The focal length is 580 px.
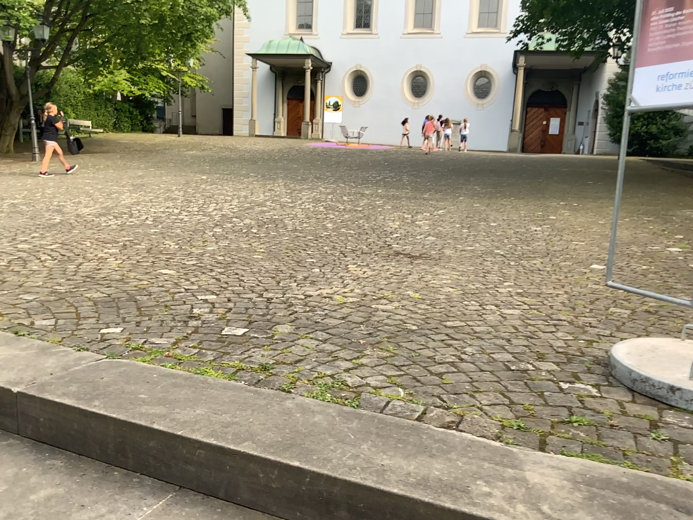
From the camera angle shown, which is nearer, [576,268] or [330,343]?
[330,343]

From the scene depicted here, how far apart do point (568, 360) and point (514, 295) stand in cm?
116

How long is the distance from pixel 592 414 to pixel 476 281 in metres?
2.00

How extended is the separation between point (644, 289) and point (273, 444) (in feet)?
9.92

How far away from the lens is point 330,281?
3.52 meters

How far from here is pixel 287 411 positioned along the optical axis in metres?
1.63

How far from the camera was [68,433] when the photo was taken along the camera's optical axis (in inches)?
65.5

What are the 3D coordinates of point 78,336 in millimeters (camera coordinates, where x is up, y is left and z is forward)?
(-300, 1042, 2289)

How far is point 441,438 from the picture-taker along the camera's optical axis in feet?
4.81

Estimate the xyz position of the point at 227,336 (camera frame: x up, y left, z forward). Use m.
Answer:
(-0.30, 0.46, 2.33)

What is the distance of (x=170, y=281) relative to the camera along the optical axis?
131 inches

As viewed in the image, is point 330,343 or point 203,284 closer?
point 330,343

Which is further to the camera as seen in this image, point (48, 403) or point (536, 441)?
point (48, 403)

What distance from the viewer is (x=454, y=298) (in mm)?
3191

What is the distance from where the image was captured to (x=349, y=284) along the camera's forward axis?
11.3 ft

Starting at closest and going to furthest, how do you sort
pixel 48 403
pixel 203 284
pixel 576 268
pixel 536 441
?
pixel 536 441
pixel 48 403
pixel 203 284
pixel 576 268

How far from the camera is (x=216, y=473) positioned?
1441 mm

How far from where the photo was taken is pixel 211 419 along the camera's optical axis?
1553 millimetres

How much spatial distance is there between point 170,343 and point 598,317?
2.06 metres

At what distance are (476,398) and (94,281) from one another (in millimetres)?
2342

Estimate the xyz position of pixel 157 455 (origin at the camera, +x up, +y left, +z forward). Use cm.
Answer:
(-51, 48, 151)

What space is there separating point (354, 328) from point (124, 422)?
1.16 m

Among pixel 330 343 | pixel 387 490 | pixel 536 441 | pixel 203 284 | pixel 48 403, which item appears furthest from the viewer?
pixel 203 284
